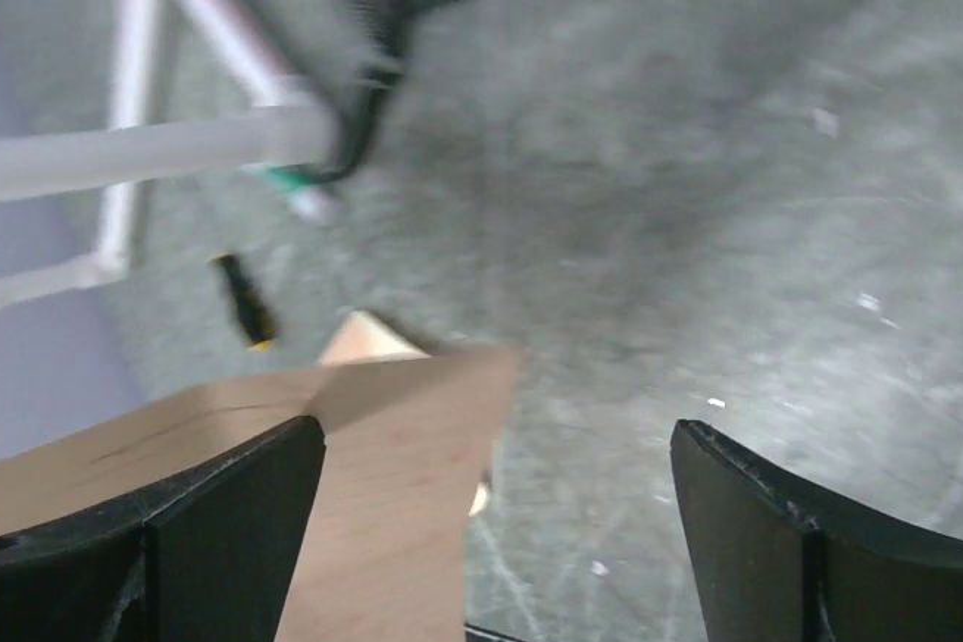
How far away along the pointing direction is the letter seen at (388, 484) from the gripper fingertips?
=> Roughly 0.8 cm.
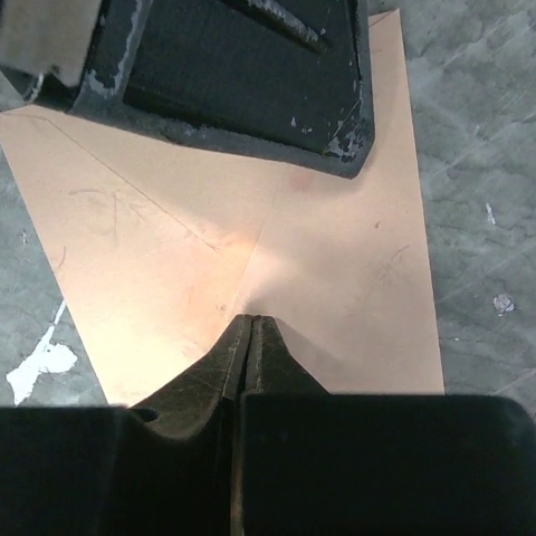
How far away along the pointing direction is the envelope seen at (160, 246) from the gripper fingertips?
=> Roughly 1.6 cm.
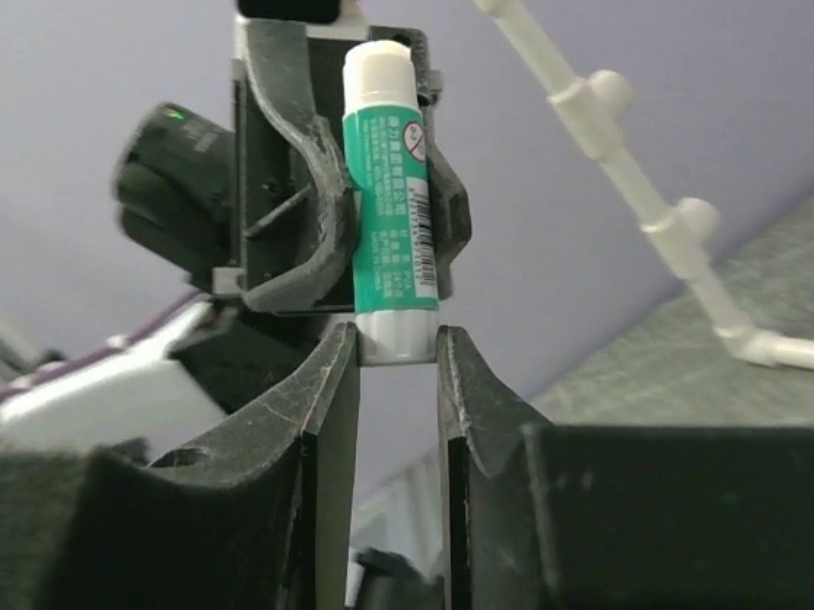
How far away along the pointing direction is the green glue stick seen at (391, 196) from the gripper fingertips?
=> Roughly 2.0 cm.
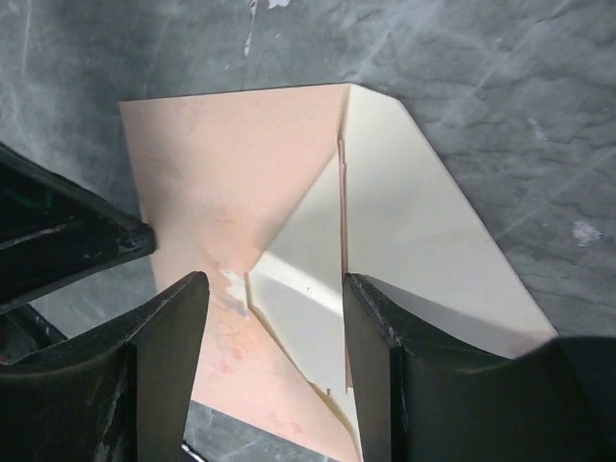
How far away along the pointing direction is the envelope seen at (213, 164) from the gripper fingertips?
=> Roughly 4.7 cm.
